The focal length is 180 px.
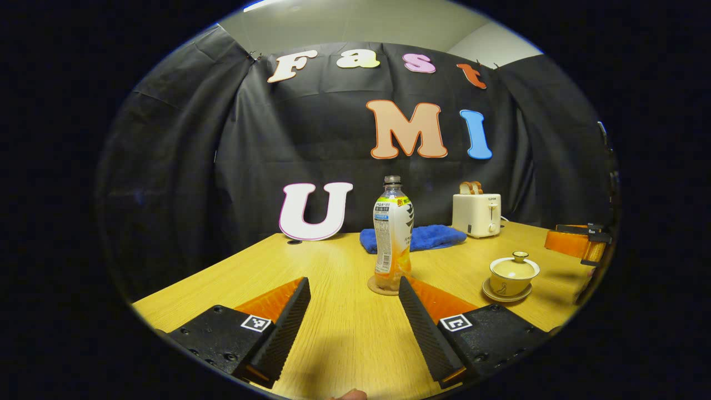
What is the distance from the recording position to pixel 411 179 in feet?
2.464

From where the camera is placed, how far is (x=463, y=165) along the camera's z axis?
0.715 m

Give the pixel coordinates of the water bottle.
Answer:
(392, 233)

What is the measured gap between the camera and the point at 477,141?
0.673 m

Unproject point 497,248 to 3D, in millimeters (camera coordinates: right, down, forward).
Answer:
(393, 142, 363)

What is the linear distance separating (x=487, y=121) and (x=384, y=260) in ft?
3.231

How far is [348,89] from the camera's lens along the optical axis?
71.6cm

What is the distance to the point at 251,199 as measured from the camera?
2.301 feet

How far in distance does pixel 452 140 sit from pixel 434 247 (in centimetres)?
60.5

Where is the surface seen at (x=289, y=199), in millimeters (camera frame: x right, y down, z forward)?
(-277, -18, 705)

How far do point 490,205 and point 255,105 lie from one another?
1140 millimetres

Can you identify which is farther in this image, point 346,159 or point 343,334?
point 346,159

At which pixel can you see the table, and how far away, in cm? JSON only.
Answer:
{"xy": [333, 333], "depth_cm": 15.6}

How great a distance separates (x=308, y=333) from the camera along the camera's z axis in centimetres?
15.2

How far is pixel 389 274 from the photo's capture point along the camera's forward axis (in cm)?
25.6

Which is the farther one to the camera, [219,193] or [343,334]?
[219,193]

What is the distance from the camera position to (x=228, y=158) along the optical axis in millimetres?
648

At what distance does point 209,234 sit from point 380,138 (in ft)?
3.086

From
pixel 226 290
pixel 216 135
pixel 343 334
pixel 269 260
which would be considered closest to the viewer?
pixel 343 334
